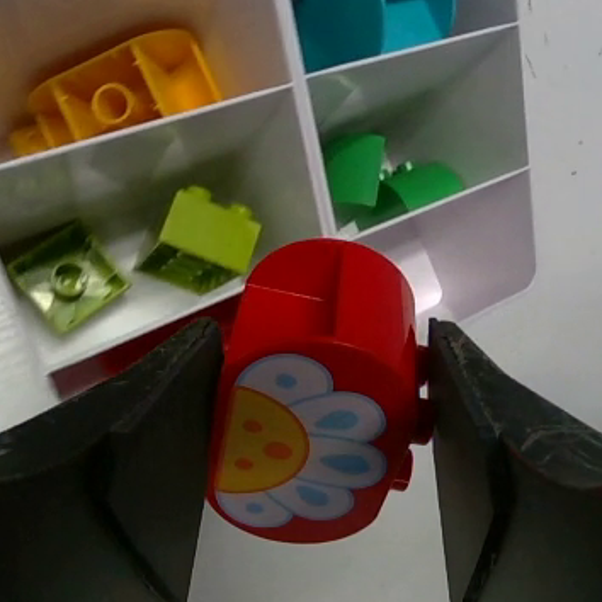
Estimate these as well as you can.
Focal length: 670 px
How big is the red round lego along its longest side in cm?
Roughly 7 centimeters

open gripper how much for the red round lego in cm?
Roughly 4 centimeters

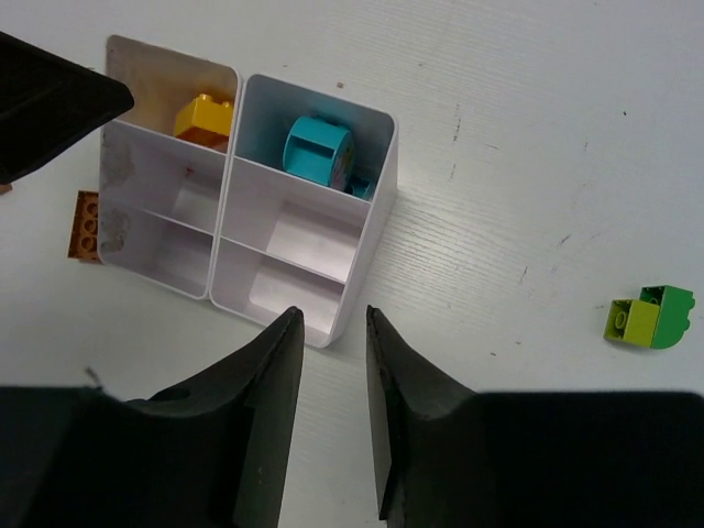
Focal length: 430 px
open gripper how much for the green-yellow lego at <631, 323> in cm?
Roughly 4 centimeters

